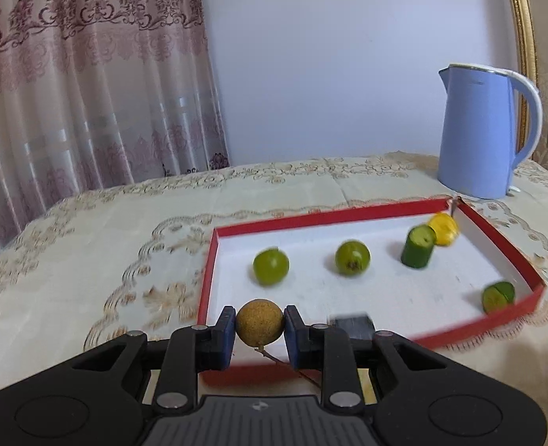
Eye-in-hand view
Estimate the camera's range to the spot at [198, 150]. [cm] Answer in a sentence. The spot at [198, 150] sits about 127.3 centimeters away.
Determine the distance from the spot at [337, 294] to the spot at [482, 122]. [cm] Tell me briefly. About 39.1 centimeters.
Taking 200 centimeters as the threshold, is the spot at [370, 8] beyond it from the camera? Answer yes or no. No.
What's the range from the camera to the spot at [376, 217], in cm? Answer in a sentence. I'd estimate 34.3 centimeters.
How far back from the lens is the spot at [26, 248], in cm? Answer in a sentence. Its depth is about 41.8 centimeters.
